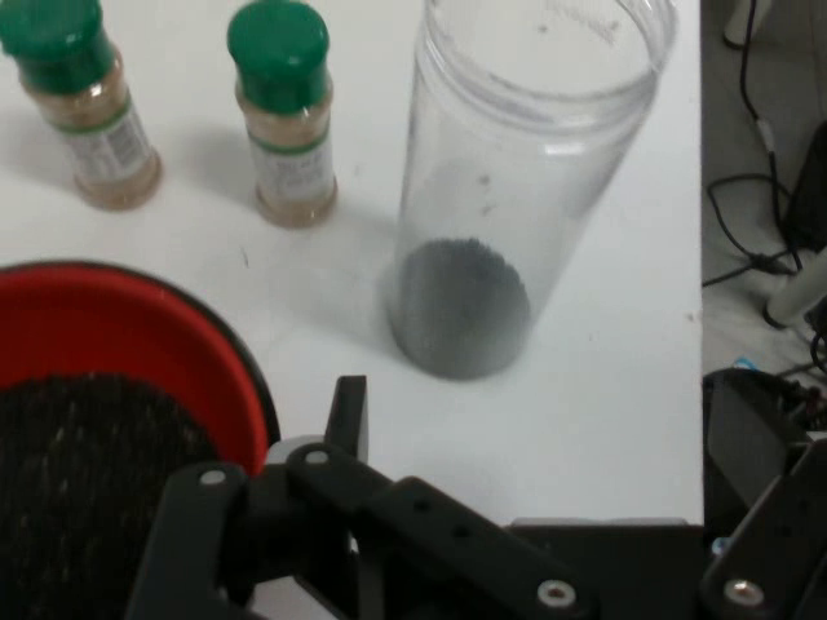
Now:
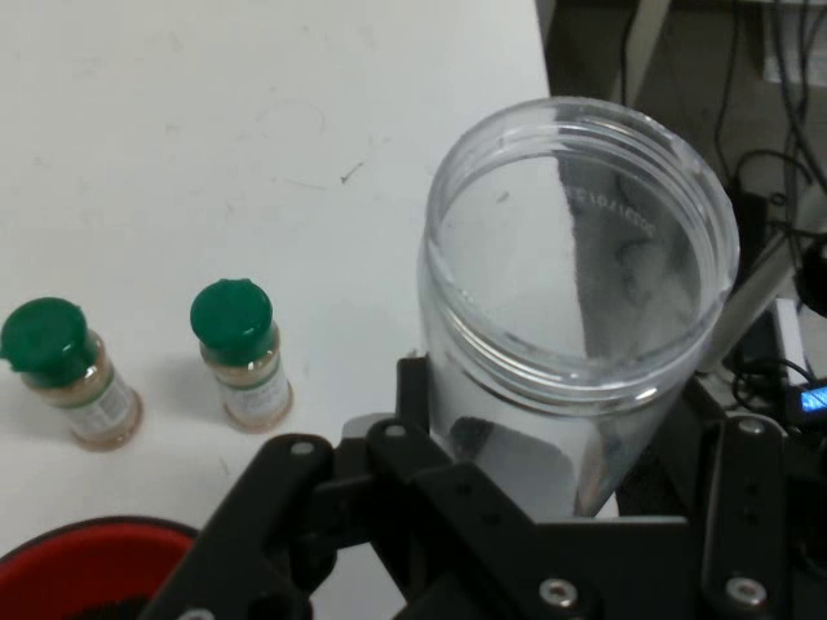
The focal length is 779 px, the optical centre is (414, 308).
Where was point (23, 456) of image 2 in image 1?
[18, 199]
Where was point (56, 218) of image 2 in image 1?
out of view
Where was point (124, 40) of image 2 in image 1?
out of view
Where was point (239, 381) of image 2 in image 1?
[276, 139]
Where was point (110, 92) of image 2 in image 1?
out of view
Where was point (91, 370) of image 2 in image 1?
[99, 86]
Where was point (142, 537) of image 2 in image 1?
[129, 290]
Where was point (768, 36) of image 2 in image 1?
out of view
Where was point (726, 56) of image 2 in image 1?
out of view
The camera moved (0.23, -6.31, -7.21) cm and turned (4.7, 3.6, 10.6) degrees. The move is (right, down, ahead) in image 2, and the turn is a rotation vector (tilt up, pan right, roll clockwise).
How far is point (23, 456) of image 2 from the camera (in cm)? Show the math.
In image 1: (18, 199)
Lens distortion: small
Without the rotation = (18, 199) rotated by (-4.7, -3.6, -10.6) degrees = (-52, 342)
Shift in y = 342 - 456 = -114 px
Pixels from centre = 342 - 308 = 34 px
Depth = (focal length × move down - pixels from centre × move ahead) / shift = (779 × (-6.31) - 34 × (-7.21)) / (-114) = (-4915.49 - (-245.14)) / (-114) = -4670.35 / (-114) = 41.0 cm
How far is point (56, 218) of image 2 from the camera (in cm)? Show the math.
In image 1: out of view, so can't triangulate
Estimated depth ≈ 49.6 cm
